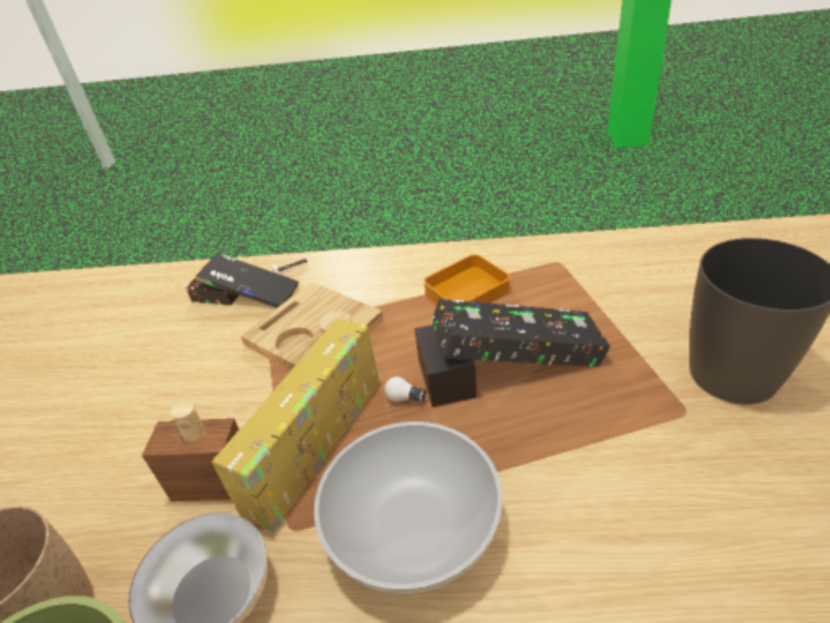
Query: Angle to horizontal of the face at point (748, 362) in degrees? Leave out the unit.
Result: 84
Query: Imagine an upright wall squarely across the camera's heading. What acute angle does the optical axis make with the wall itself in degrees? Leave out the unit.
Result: 51
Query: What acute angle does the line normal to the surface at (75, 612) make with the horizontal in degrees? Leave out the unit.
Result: 1
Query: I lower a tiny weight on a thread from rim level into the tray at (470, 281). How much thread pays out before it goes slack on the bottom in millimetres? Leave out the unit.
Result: 16
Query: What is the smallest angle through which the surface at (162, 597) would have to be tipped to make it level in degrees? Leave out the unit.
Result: 41
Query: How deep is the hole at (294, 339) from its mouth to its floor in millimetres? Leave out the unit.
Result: 10
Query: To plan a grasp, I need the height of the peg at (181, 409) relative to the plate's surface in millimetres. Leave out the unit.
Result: 26
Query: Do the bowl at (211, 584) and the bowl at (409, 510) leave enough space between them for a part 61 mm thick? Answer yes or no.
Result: No
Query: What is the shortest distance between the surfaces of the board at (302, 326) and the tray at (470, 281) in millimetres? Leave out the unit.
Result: 56
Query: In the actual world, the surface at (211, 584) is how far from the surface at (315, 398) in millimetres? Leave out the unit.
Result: 142
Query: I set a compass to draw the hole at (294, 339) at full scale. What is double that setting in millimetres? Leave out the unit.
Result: 37
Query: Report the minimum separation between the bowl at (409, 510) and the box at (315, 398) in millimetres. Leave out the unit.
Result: 28
